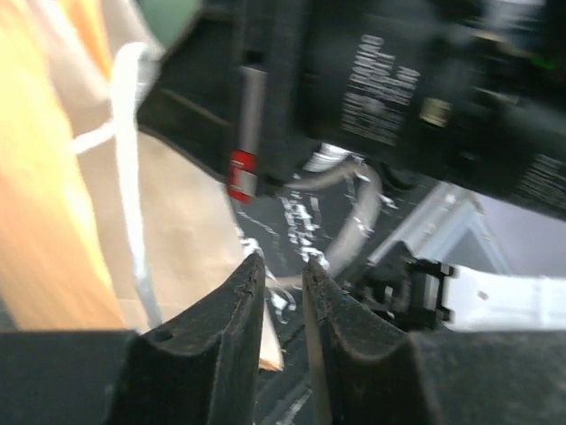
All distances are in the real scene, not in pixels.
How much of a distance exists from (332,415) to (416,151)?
0.268ft

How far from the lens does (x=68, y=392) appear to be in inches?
1.21

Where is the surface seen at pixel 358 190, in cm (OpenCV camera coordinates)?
(11.0, -3.2, 57.2)

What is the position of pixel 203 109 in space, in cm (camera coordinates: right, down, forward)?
(-3.2, -4.2, 16.2)

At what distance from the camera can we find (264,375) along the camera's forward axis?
1.492 ft

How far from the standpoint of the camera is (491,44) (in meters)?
0.102

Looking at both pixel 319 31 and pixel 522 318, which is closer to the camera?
pixel 319 31

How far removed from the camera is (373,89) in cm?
11.6

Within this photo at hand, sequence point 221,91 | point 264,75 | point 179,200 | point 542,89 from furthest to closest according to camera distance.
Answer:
1. point 179,200
2. point 221,91
3. point 264,75
4. point 542,89

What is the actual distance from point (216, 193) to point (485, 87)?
0.134 m

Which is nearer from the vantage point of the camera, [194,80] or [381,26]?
[381,26]

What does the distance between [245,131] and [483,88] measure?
0.239ft

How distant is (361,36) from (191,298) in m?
0.162

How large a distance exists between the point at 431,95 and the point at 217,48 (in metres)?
0.082

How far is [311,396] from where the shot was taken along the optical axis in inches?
18.72

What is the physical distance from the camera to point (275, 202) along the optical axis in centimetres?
50.3

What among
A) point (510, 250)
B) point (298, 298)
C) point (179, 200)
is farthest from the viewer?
point (510, 250)

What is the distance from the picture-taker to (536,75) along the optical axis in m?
0.100

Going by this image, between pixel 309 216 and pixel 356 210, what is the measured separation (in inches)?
3.20

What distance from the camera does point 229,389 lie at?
8.0cm

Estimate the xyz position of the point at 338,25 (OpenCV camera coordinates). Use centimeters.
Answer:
(1.6, -5.4, 11.4)

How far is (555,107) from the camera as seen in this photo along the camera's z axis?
0.101 m

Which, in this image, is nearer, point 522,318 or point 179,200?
point 179,200
